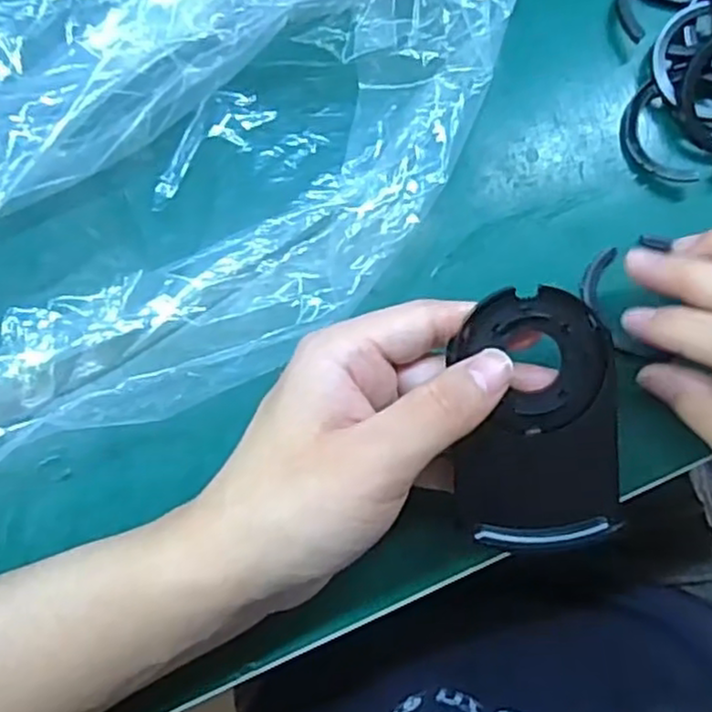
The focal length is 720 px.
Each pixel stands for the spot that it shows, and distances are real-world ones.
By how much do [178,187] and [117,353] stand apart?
75mm

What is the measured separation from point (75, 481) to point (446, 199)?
194 millimetres

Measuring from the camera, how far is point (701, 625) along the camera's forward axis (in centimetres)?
50.2

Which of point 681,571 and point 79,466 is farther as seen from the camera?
point 681,571

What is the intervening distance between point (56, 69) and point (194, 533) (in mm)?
211

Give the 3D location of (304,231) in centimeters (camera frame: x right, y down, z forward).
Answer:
(-2.2, -5.3, 30.0)

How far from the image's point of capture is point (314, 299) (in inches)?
11.06

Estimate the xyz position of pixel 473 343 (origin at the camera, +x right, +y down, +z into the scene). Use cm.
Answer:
(4.0, -0.4, 24.4)

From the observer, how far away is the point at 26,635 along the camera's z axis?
0.227 meters

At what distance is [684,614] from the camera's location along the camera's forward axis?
50.8 centimetres

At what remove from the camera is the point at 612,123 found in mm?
301

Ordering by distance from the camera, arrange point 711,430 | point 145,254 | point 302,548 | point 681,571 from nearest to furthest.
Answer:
point 302,548
point 711,430
point 145,254
point 681,571

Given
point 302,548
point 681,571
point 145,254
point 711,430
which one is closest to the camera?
point 302,548

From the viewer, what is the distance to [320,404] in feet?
0.743

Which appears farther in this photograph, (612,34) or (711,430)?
(612,34)

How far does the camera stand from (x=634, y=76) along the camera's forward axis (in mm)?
304

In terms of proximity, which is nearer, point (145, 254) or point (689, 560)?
point (145, 254)

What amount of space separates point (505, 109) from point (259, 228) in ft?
0.388

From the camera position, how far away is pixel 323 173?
305mm

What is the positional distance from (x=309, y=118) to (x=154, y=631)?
0.675 ft

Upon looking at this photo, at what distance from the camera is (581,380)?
244 mm

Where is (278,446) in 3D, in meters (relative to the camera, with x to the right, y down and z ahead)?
(-0.024, 0.028, 0.226)

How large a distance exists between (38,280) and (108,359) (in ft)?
0.144
